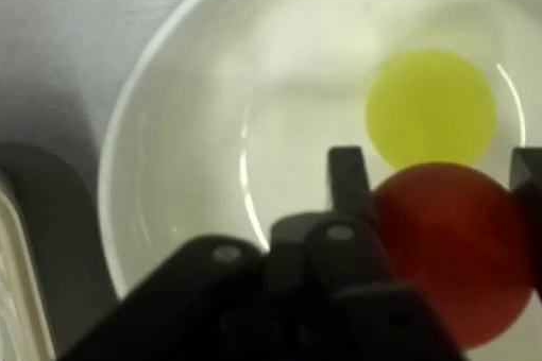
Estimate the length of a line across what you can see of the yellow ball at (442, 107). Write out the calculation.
Actual span ≈ 4.2 cm
Endpoints: (365, 110), (496, 105)
Span in pixels = √((496 - 365)² + (110 - 105)²) = 131 px
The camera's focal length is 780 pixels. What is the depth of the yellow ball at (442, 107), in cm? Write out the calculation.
Depth = focal length · actual span / span in pixels = 780 · 4.2 / 131 = 25.0 cm
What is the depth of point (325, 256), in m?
0.122
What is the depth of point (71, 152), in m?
0.299
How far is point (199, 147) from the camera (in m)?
0.259
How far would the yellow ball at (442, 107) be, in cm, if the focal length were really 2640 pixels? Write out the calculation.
Depth = focal length · actual span / span in pixels = 2640 · 4.2 / 131 = 84.6 cm
